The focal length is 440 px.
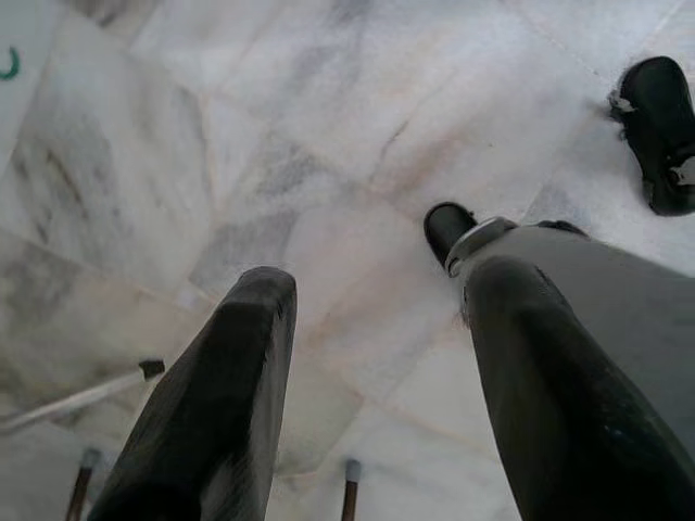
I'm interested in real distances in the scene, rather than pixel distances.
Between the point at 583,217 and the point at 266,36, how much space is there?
476 millimetres

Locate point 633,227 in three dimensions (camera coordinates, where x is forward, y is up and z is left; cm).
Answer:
(57.5, 4.3, -36.9)

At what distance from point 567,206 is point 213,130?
1.593ft

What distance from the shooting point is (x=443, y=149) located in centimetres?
58.2

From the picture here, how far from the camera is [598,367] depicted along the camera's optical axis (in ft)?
0.205

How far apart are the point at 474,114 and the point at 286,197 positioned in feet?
0.891

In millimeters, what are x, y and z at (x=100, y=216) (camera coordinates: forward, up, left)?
(658, 65, 373)

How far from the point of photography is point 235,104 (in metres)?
0.593

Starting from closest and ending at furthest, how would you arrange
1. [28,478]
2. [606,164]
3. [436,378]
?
[606,164], [436,378], [28,478]

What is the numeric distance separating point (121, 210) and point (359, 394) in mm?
449

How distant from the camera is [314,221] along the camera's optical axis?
2.033 ft

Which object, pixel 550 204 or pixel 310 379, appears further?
pixel 310 379

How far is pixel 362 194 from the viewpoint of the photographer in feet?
1.984

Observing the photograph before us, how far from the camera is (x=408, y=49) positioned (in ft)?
1.825

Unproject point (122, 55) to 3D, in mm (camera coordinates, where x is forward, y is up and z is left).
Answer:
(594, 275, 308)

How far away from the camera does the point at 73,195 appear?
2.148 feet

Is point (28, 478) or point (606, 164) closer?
point (606, 164)

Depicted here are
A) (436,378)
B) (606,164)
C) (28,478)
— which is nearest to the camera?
(606,164)

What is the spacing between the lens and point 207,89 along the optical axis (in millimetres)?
592

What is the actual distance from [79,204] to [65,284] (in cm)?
13.6

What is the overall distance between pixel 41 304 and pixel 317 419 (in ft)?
1.585

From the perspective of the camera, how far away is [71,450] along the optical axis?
0.805 m

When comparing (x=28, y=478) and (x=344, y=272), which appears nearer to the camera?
(x=344, y=272)
